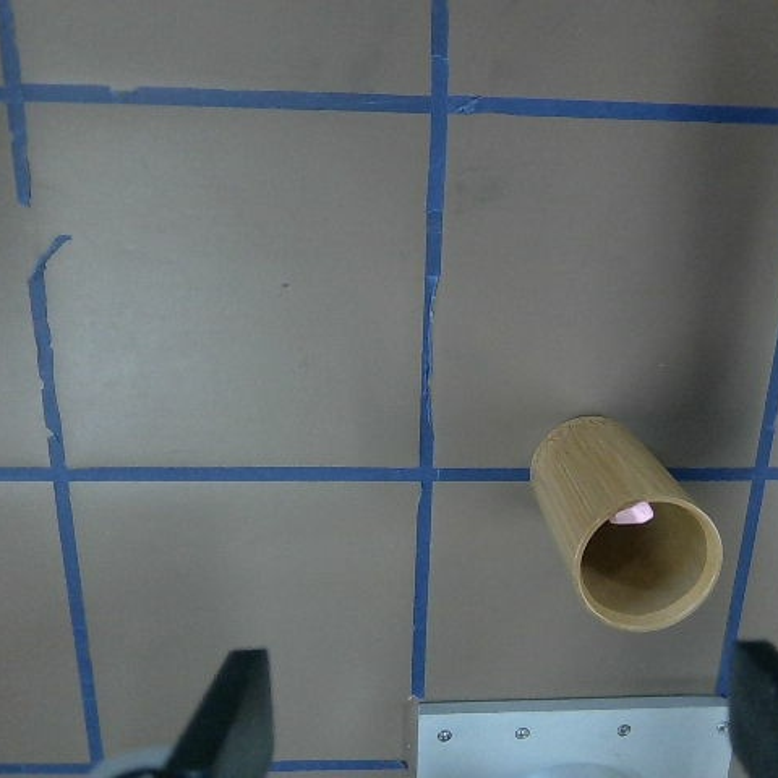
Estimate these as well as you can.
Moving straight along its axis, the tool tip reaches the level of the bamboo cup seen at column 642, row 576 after 0.28m.
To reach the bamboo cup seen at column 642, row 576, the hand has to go right.
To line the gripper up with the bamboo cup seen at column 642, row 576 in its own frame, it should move 0.11m to the right and 0.09m down.
